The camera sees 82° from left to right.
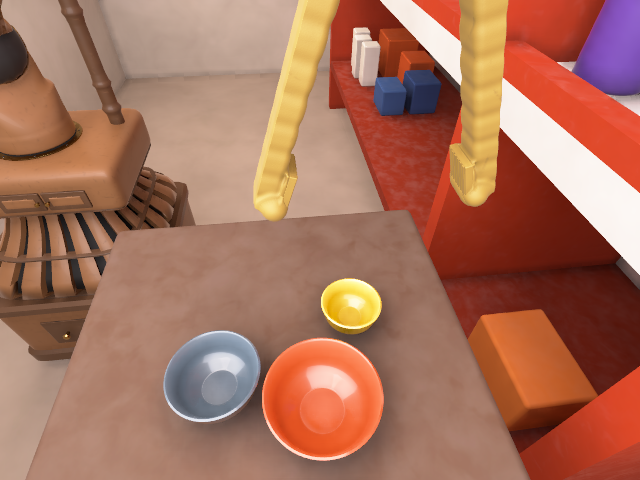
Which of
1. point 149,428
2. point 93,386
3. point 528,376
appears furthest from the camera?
point 528,376

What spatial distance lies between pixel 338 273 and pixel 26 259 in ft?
3.12

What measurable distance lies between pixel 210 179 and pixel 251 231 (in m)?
1.55

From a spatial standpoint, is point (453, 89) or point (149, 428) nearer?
point (149, 428)

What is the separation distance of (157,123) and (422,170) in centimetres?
186.0

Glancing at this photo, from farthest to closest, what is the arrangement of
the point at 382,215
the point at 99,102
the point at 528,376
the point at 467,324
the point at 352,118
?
the point at 99,102 → the point at 352,118 → the point at 467,324 → the point at 528,376 → the point at 382,215

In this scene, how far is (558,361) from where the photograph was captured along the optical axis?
2.587 feet

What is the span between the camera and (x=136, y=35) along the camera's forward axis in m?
2.79

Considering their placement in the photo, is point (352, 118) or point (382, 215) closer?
point (382, 215)

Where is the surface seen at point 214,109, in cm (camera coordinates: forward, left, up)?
(263.1, 75.7, 93.6)

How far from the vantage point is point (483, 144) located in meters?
0.26

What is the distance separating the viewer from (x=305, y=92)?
21.9 centimetres

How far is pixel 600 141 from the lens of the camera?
0.45m

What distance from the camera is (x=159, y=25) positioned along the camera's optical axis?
9.066 ft

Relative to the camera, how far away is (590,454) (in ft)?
1.67

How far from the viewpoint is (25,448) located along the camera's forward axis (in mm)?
1091

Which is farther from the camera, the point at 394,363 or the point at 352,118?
the point at 352,118

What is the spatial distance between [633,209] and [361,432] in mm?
391

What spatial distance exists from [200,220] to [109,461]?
1.52 m

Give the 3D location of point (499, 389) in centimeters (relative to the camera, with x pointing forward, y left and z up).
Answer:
(81.5, -39.9, -33.2)

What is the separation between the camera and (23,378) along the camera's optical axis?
4.068 ft

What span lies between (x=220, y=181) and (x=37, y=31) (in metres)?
1.19

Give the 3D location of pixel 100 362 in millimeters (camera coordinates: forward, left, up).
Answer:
(441, 264, -147)
